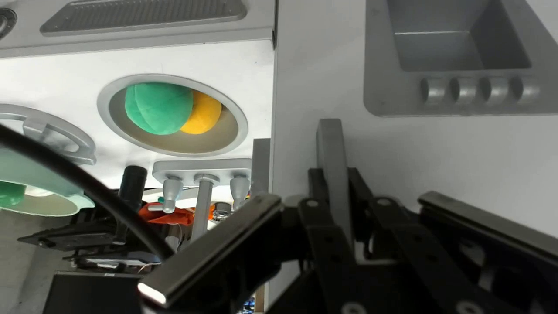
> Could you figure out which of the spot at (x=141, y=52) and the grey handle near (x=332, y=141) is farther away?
When the spot at (x=141, y=52) and the grey handle near (x=332, y=141) are compared by camera distance, the farther is the spot at (x=141, y=52).
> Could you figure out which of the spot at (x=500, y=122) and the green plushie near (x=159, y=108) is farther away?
When the spot at (x=500, y=122) and the green plushie near (x=159, y=108) are compared by camera distance, the farther is the green plushie near (x=159, y=108).
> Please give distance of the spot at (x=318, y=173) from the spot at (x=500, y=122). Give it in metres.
The distance separating the spot at (x=318, y=173) and the spot at (x=500, y=122) is roughly 0.13 m.
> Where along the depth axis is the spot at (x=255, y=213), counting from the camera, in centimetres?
Seen from the camera, the spot at (x=255, y=213) lies at a depth of 12 cm.
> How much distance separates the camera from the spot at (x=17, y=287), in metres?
The spot at (x=17, y=287) sits 2.08 m from the camera.
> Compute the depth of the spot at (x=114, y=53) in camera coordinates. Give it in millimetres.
The camera sees the spot at (x=114, y=53) at a depth of 272 mm.
